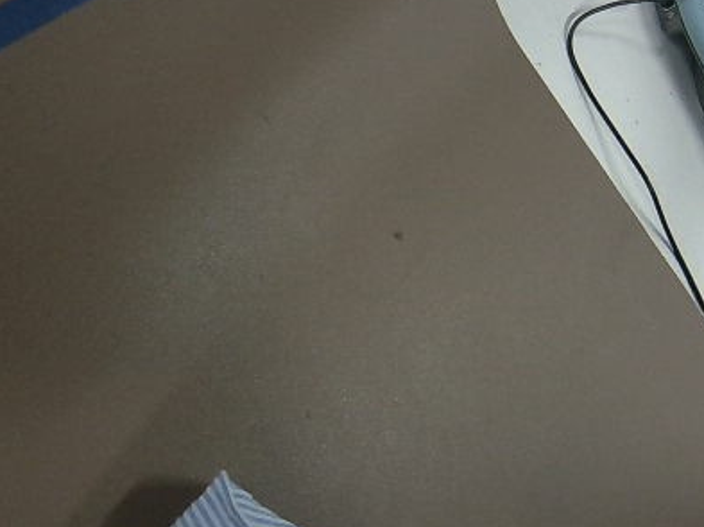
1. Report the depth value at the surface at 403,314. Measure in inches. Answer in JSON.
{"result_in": 11.0}
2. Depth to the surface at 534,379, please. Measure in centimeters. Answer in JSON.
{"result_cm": 30.9}
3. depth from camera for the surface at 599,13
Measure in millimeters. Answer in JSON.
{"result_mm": 593}
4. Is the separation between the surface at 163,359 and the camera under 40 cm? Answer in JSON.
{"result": true}
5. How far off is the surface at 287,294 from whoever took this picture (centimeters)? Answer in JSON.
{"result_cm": 25.4}
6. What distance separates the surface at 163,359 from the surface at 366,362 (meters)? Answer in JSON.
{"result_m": 0.068}
